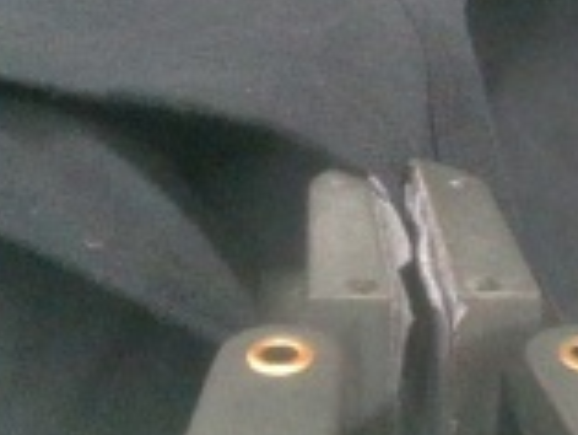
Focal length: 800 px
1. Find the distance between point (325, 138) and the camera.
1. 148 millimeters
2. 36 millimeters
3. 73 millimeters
1.
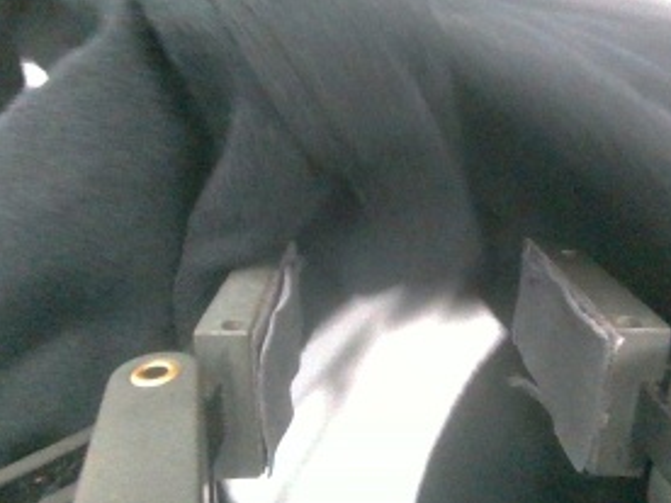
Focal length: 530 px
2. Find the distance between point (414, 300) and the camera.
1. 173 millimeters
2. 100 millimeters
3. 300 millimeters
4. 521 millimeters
2.
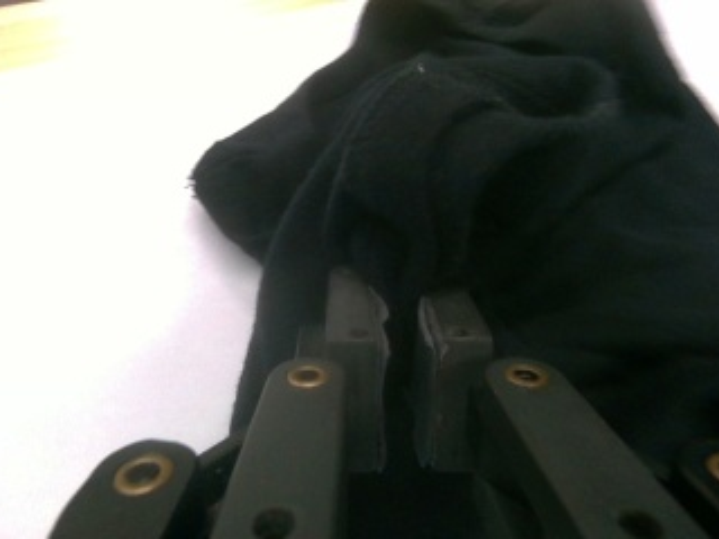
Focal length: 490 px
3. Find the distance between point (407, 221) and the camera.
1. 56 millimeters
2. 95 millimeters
2.
